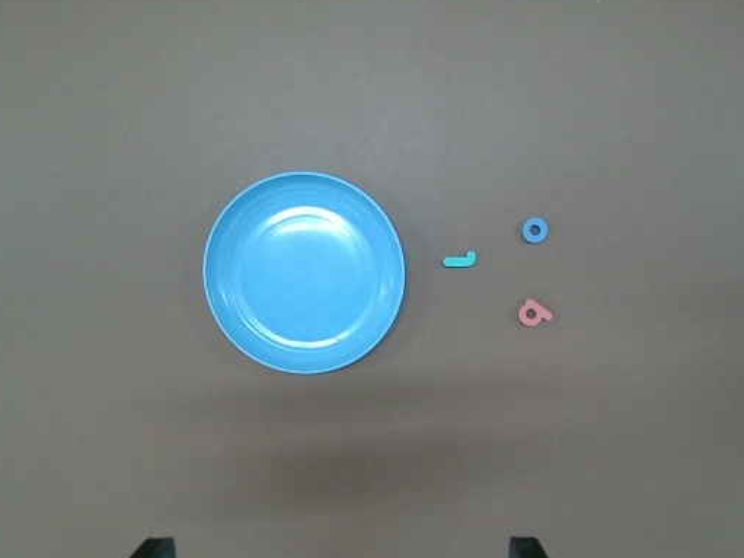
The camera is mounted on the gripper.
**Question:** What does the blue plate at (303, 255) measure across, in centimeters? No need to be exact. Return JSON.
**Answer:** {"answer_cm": 20}

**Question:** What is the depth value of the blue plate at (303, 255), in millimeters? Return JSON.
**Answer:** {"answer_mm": 570}

